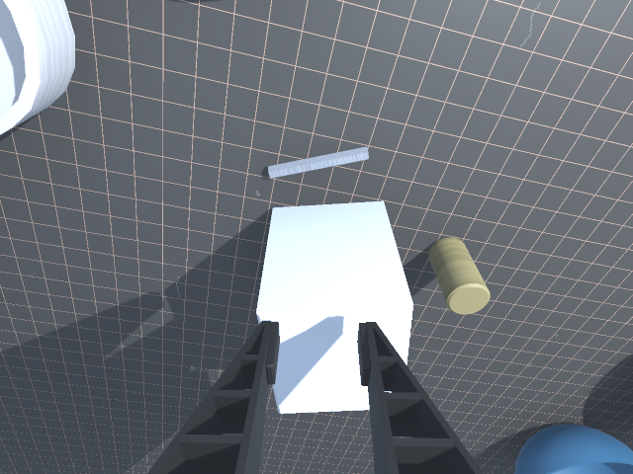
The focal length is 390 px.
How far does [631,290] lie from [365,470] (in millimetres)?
256

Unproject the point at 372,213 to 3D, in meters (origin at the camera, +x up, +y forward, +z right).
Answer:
(0.011, 0.178, 0.025)

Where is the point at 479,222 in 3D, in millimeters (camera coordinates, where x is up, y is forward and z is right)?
(7, 196, 81)

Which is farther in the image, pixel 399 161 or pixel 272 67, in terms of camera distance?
pixel 399 161

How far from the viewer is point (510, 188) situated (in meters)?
0.18

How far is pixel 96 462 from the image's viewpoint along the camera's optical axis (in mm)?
337

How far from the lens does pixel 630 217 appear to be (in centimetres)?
19.4

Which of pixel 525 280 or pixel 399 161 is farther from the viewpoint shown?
pixel 525 280

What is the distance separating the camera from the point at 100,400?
0.28m

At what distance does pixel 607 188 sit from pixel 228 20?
182 mm

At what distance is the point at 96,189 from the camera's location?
18.3 centimetres

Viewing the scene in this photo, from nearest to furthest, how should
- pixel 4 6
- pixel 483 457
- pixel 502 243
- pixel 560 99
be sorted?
pixel 4 6
pixel 560 99
pixel 502 243
pixel 483 457

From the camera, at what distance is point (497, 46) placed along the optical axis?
14.9cm

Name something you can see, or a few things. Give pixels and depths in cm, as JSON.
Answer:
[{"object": "cylinder", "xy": [458, 276], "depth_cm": 17.6}, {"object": "block", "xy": [328, 299], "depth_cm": 13.6}, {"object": "bowl", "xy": [573, 451], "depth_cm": 26.9}]

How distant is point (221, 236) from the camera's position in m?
0.20

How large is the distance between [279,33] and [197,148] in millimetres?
59

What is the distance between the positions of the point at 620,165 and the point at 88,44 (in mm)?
229

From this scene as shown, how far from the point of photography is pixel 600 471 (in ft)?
1.03
